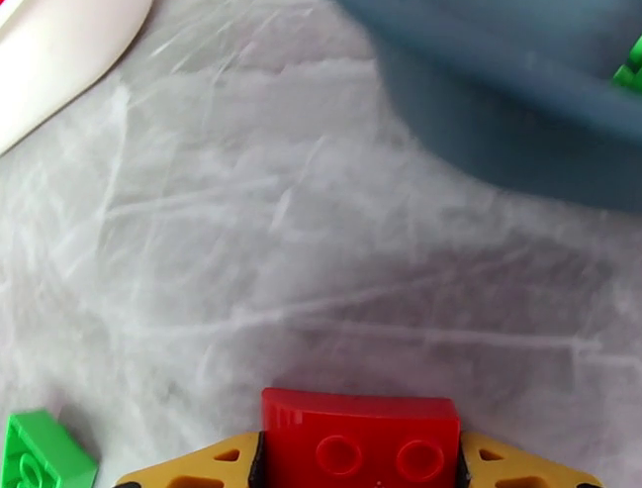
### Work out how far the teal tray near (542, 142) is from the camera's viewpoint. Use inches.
2.2 in

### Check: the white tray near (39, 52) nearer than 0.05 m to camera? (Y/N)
N

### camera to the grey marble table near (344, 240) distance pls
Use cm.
10.7 cm

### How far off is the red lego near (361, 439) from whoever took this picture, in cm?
7.9 cm

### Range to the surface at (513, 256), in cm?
9.6 cm

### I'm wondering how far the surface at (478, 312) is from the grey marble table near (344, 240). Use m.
0.038 m

